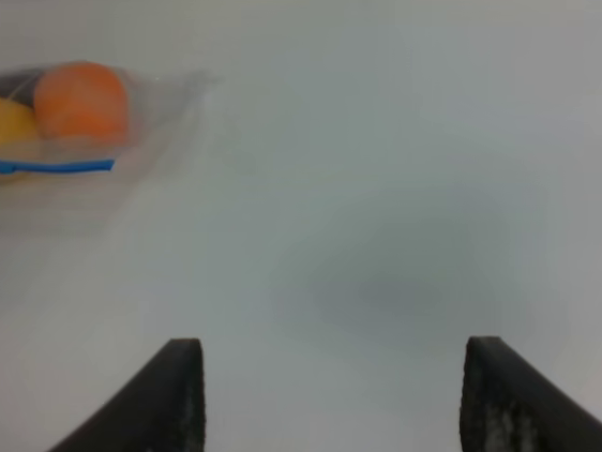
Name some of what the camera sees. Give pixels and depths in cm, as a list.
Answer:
- bag (68, 119): 50.2 cm

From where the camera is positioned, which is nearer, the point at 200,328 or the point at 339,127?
the point at 200,328

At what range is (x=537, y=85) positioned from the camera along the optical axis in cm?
53.7

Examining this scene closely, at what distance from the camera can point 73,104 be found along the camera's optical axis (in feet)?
1.639

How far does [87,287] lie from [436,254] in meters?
0.245

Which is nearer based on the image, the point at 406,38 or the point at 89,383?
the point at 89,383

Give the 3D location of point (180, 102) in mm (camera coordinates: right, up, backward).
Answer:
(-109, 112, -587)

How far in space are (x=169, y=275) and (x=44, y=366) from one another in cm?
35.5

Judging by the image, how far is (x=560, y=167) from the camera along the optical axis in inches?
18.61

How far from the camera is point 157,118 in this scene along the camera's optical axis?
57.5cm

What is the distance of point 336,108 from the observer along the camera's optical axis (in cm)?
55.2

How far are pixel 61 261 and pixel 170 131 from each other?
14.9 centimetres

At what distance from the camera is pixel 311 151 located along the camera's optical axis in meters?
0.521

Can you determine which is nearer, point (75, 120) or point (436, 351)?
point (436, 351)

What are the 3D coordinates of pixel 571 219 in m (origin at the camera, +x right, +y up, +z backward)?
(0.184, 0.005, -0.441)

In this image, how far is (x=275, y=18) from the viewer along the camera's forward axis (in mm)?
659

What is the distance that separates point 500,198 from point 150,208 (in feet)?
0.862

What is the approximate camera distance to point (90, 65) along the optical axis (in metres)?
0.510
